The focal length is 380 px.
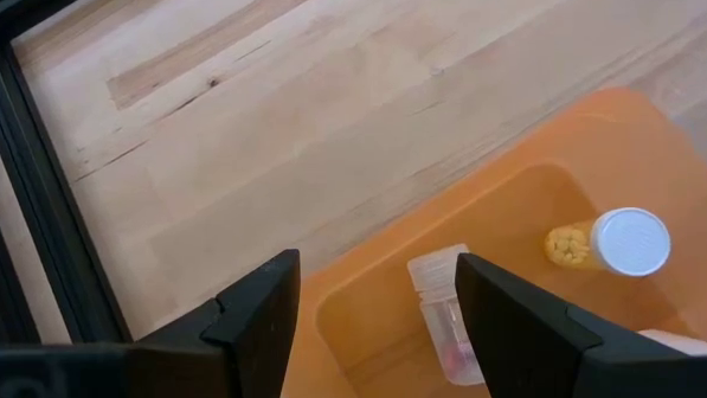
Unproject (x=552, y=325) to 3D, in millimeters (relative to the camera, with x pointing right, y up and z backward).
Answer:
(34, -22, -65)

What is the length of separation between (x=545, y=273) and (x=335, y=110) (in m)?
0.15

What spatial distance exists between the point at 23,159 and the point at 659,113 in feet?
1.24

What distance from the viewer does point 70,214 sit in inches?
9.15

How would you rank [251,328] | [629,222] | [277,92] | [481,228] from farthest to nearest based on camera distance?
[277,92] → [481,228] → [629,222] → [251,328]

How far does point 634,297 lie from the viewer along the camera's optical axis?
0.661ft

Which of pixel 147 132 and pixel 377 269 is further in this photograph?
pixel 147 132

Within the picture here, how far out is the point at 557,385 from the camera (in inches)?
2.48

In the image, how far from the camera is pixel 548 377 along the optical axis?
0.07 m

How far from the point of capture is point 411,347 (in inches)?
8.19

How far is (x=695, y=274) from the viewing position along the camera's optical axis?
20.1 centimetres

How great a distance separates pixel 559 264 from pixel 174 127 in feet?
0.80

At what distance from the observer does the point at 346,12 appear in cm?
24.6

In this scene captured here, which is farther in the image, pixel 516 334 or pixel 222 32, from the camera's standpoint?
pixel 222 32

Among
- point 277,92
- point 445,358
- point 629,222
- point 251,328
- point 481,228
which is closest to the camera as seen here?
point 251,328

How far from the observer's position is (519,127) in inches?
8.78

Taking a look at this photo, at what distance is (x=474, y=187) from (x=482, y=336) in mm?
141

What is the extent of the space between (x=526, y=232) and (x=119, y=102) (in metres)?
0.27

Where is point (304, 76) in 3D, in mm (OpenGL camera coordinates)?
(-31, 77, -241)

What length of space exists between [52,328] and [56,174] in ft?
0.31

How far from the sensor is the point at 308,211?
0.743 ft

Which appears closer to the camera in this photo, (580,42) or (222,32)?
(580,42)

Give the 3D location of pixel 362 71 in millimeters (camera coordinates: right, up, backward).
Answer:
(6, 78, -238)
